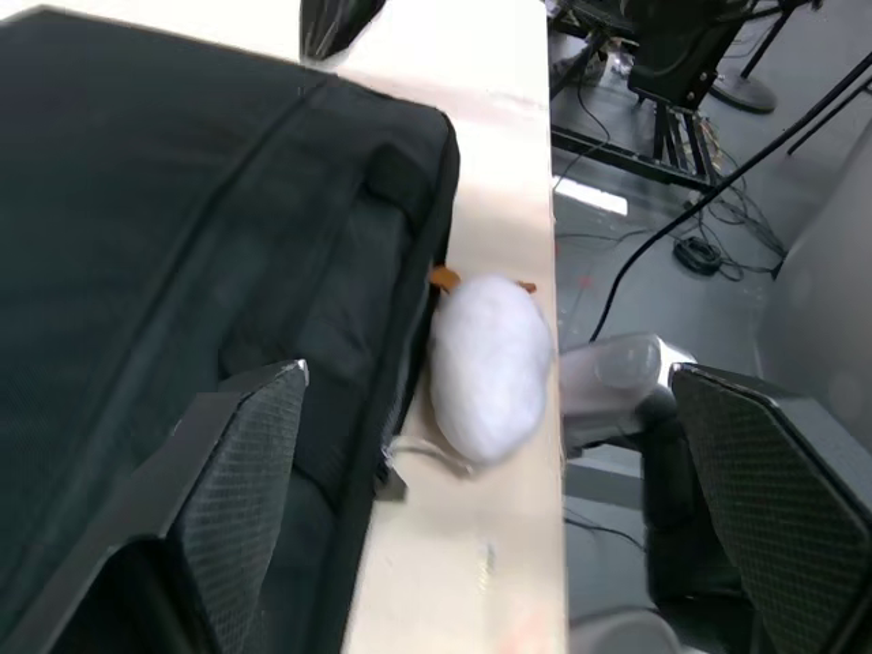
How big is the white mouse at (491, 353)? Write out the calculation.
Actual span ≈ 9.2 cm
Endpoints: (491, 275), (491, 462)
Apparent span = 462 - 275 = 187 px
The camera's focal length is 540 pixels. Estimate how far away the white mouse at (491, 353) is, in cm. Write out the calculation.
Distance = focal length * actual span / apparent span = 540 * 9.2 / 187 = 26.6 cm
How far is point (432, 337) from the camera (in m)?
0.254
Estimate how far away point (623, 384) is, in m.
0.453
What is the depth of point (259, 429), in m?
0.079
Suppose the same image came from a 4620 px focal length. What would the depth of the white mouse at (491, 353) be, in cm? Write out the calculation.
Distance = focal length * actual span / apparent span = 4620 * 9.2 / 187 = 227.3 cm
